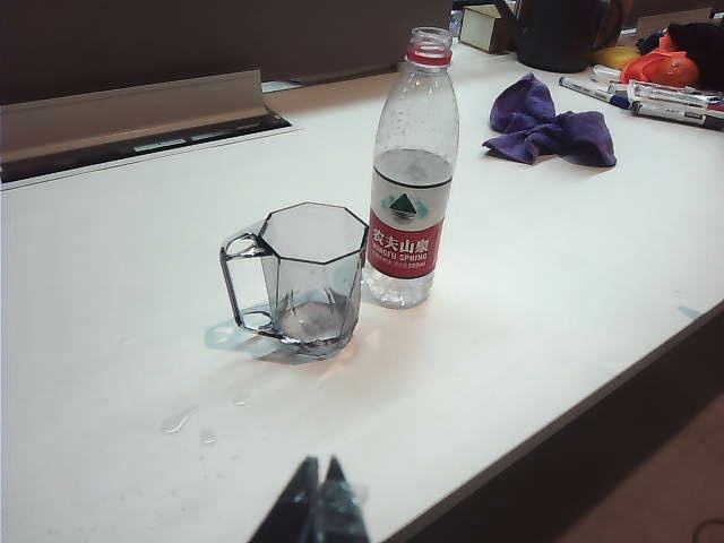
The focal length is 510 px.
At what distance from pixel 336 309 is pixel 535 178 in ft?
1.37

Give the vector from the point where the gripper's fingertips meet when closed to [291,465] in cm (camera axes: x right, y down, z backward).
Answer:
(-4.4, 8.9, -24.4)

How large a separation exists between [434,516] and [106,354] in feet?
0.90

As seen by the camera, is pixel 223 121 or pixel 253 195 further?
pixel 223 121

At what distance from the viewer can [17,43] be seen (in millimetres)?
609

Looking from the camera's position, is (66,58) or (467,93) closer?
(66,58)

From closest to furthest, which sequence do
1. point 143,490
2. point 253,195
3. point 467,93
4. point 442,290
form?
point 143,490
point 442,290
point 253,195
point 467,93

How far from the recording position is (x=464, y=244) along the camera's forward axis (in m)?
0.55

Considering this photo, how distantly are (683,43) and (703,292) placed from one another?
0.66 meters

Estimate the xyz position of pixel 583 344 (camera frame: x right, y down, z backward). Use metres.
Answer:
(0.182, 0.062, -0.444)

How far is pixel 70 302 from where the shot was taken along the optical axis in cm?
44.5

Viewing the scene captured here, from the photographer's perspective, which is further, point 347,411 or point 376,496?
point 347,411

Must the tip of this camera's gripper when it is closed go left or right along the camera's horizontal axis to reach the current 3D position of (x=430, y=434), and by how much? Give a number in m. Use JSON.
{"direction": "right", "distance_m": 0.051}

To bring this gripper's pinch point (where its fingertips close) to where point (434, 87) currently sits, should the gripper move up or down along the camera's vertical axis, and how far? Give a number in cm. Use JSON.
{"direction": "up", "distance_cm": 16.8}

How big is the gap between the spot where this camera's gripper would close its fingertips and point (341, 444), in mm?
271

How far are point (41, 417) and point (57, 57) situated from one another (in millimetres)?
497

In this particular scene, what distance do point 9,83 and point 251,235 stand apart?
48.9 centimetres

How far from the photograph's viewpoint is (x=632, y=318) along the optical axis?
0.47 m

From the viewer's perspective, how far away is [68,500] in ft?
1.02

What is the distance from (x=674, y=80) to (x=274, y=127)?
0.73m

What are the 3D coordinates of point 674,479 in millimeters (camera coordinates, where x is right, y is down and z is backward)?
(648, 441, -1102)

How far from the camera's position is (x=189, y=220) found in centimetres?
55.5

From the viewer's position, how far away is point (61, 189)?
23.10 inches

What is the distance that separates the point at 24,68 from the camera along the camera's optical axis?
0.63 metres

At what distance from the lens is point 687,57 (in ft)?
3.06

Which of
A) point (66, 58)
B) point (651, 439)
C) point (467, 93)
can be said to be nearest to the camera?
point (66, 58)

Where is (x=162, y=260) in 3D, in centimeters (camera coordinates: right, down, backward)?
(-20.2, -1.2, -49.8)
